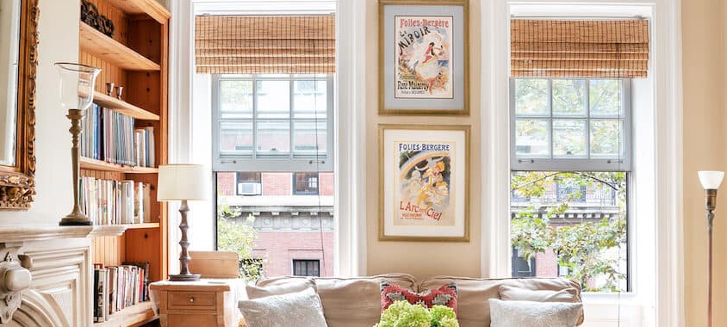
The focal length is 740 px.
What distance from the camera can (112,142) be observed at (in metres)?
4.12

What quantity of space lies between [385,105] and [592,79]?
4.70 feet

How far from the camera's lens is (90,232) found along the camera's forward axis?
2841mm

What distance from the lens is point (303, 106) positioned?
4.93 meters

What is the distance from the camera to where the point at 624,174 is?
494cm

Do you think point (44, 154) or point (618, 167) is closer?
point (44, 154)

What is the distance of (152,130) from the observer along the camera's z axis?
4655 millimetres

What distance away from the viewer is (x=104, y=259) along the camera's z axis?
14.2ft

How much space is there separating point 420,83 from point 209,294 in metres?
1.81

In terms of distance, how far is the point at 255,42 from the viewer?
15.9ft

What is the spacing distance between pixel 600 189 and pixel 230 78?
257 cm

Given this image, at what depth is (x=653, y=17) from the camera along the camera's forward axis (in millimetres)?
4702

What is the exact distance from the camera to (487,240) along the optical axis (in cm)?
458

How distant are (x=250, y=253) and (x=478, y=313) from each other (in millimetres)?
1587

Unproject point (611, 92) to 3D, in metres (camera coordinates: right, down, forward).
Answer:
(1.67, -0.47, 4.96)

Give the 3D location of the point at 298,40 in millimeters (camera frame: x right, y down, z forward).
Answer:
(-404, -778, 4816)

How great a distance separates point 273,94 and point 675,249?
2.74 meters

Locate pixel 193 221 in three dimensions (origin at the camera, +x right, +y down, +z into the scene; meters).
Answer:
(-1.08, 0.38, 4.80)

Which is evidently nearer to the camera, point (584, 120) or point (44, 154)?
point (44, 154)

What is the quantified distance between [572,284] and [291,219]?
1848 mm
